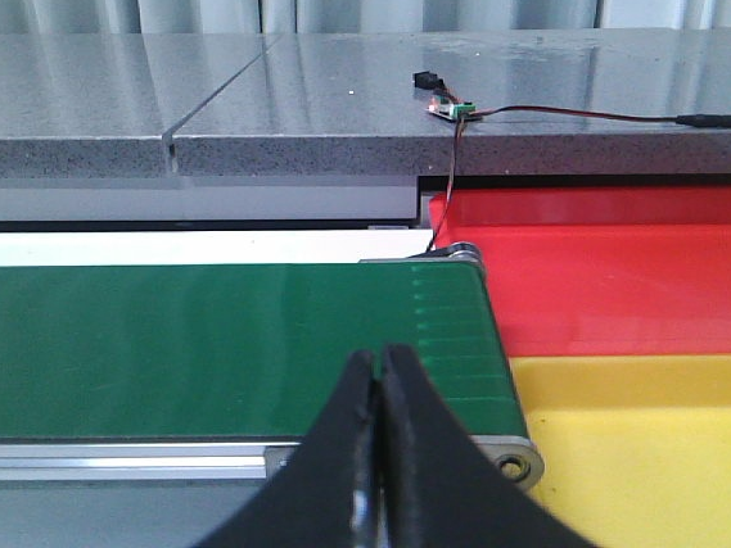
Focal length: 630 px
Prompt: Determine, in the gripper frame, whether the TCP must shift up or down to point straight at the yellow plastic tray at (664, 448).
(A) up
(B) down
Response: B

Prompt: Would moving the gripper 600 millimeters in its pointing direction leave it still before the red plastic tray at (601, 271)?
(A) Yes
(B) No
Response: B

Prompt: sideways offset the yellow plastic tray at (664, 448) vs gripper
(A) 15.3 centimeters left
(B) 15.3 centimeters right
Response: B

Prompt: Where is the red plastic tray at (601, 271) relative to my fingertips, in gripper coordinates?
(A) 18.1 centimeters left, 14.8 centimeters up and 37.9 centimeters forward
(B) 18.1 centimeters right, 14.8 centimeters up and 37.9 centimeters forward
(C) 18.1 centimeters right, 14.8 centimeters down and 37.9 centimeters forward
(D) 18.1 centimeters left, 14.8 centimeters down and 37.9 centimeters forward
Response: C

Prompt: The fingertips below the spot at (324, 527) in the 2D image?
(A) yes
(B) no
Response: B

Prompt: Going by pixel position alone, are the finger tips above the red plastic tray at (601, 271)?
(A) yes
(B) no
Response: B

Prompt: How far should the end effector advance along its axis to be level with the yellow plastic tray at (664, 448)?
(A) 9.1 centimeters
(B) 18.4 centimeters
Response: B

